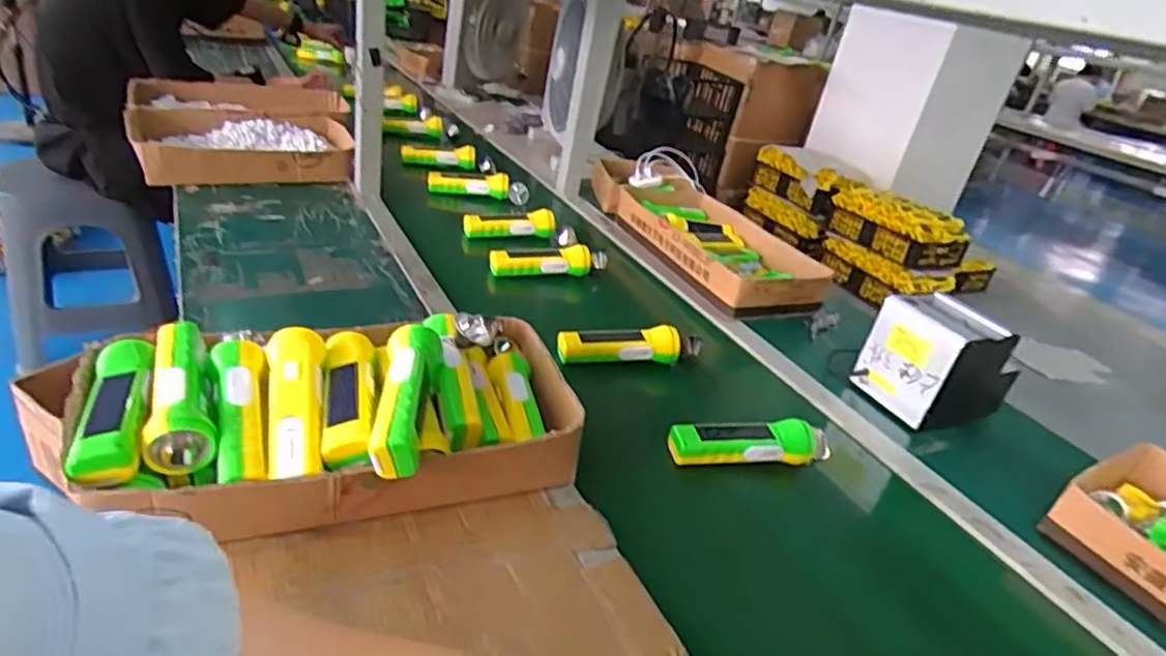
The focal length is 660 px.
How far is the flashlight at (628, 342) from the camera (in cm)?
90.2
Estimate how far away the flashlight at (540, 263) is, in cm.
108.7
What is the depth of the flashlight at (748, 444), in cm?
76.2
